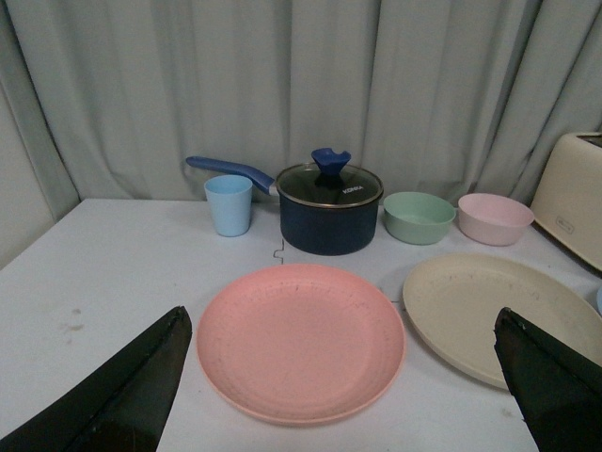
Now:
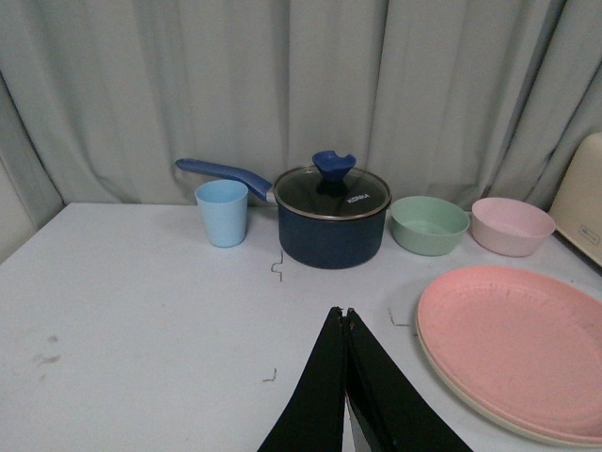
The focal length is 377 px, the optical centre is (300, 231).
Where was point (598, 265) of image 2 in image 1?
[573, 252]
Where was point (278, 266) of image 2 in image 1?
[280, 253]
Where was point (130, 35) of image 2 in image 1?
[148, 43]
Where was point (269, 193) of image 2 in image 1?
[271, 187]
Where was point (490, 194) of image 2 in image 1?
[476, 190]
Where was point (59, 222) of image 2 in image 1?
[77, 215]
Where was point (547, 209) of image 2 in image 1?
[529, 203]
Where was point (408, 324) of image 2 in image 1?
[398, 301]
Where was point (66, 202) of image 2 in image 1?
[81, 198]
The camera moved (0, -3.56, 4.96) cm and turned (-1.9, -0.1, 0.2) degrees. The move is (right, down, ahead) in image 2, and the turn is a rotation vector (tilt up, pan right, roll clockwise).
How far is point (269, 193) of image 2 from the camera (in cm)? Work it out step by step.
Same point in image 1: (271, 187)
Lens distortion: small
Without the rotation = (271, 187) rotated by (1.9, 0.1, -0.2) degrees = (271, 174)
Shift in y = 174 - 193 = -19 px
Pixels from centre = 174 - 231 = -57 px
Depth = (focal length × move down - pixels from centre × move ahead) / shift = (377 × (-3.56) - (-57) × 4.96) / (-19) = (-1342.12 - (-282.72)) / (-19) = -1059.4 / (-19) = 55.8 cm
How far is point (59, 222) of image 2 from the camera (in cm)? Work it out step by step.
Same point in image 1: (77, 215)
Lens distortion: small
Without the rotation = (77, 215) rotated by (1.9, 0.1, -0.2) degrees = (77, 203)
Shift in y = 203 - 222 = -19 px
Pixels from centre = 203 - 231 = -28 px
Depth = (focal length × move down - pixels from centre × move ahead) / shift = (377 × (-3.56) - (-28) × 4.96) / (-19) = (-1342.12 - (-138.88)) / (-19) = -1203.24 / (-19) = 63.3 cm
